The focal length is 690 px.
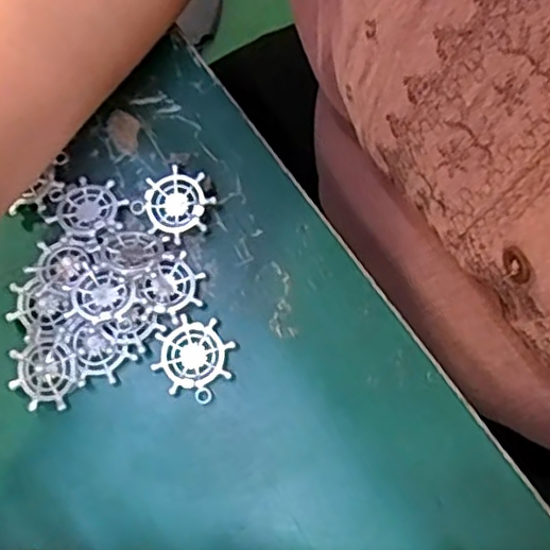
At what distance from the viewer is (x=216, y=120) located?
31.0 cm

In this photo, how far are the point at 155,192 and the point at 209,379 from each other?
0.272 ft

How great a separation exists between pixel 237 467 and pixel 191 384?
3.7 cm

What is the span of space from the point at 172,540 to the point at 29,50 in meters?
0.189

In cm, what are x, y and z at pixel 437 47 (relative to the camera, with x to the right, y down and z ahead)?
(5.0, -7.0, 21.1)

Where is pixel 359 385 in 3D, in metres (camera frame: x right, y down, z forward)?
(0.034, 0.045, 0.277)

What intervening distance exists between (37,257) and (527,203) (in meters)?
0.197

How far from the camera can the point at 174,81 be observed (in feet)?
1.032

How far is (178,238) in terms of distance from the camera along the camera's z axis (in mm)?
290

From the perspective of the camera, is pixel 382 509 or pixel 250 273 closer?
pixel 382 509

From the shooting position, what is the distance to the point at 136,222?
295mm

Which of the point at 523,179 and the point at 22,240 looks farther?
the point at 22,240

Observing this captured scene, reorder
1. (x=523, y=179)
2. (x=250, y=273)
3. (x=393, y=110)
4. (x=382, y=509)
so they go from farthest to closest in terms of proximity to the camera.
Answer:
(x=250, y=273), (x=382, y=509), (x=393, y=110), (x=523, y=179)

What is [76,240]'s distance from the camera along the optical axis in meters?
0.288

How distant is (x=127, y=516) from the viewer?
269mm

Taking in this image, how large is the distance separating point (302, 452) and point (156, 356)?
2.78 inches

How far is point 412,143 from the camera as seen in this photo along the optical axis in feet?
0.782

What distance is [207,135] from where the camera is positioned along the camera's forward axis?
30.8cm

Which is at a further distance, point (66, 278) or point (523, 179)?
point (66, 278)

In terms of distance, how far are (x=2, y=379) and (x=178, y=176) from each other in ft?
0.360

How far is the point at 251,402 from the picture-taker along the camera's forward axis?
0.909ft

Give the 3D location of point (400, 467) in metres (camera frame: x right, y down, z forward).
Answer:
(0.049, 0.076, 0.268)

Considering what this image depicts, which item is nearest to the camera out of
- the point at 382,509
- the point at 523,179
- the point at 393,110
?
the point at 523,179
